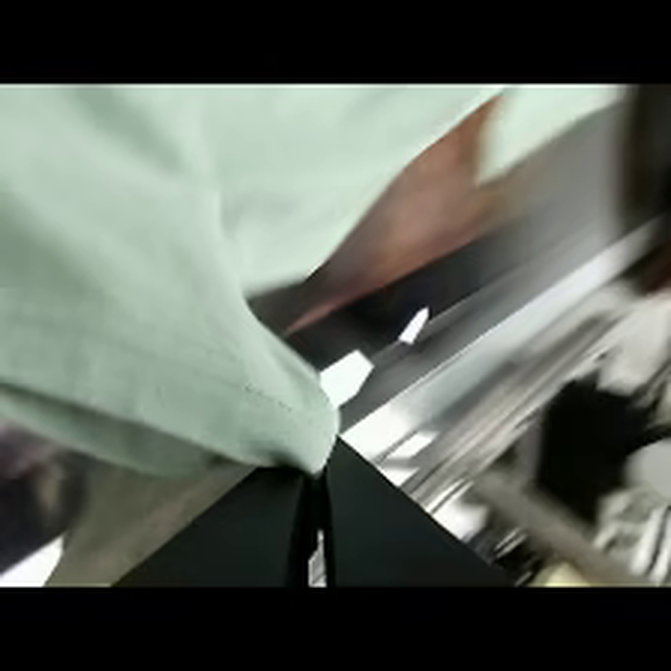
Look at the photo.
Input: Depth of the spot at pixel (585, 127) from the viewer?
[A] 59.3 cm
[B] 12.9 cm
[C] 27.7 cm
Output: [A]
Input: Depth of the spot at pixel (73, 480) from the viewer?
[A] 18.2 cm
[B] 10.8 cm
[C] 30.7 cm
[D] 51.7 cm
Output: [C]
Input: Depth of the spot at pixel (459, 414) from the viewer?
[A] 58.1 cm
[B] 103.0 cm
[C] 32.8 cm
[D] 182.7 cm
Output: [A]
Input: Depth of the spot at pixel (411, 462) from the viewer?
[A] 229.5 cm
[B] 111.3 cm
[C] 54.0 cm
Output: [C]
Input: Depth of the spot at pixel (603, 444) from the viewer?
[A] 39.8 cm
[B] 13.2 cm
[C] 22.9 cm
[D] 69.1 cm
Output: [D]
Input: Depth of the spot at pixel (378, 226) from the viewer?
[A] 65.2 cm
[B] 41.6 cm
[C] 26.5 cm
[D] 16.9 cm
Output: [B]
